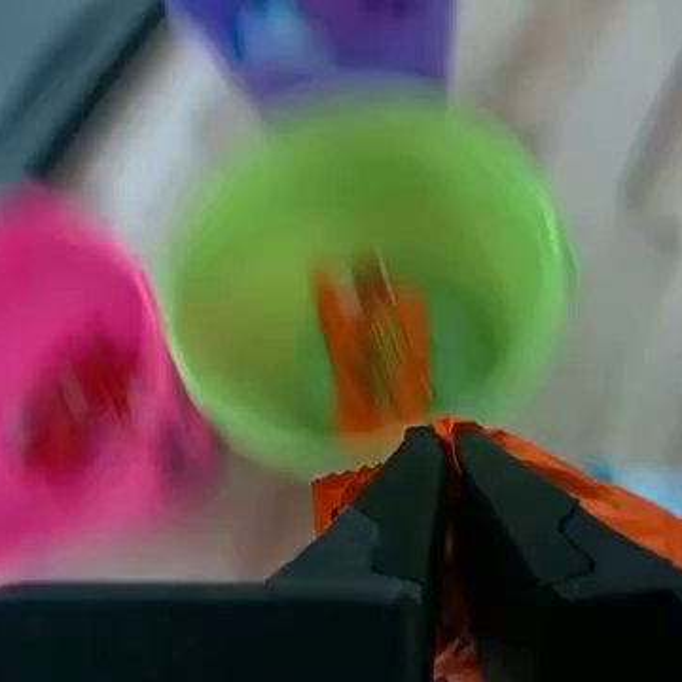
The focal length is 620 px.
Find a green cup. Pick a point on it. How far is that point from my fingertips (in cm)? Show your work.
Where the fingertips would meet: at (446, 454), depth: about 11.0 cm
Green cup: at (391, 177), depth: about 28.1 cm
Ahead = object depth - fingertip depth = 28.1 - 11.0 = 17.1 cm
Right of the fingertips: about -1.0 cm
Down from the fingertips: about -9.7 cm
Straight-line distance = sqrt(ahead^2 + right^2 + down^2) = sqrt(17.1^2 + (-1.0)^2 + (-9.7)^2) = 19.7 cm
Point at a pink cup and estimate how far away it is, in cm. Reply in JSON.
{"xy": [8, 285], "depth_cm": 28.3}
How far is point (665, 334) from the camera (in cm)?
31.5
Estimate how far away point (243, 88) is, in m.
0.287
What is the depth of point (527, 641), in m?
0.064
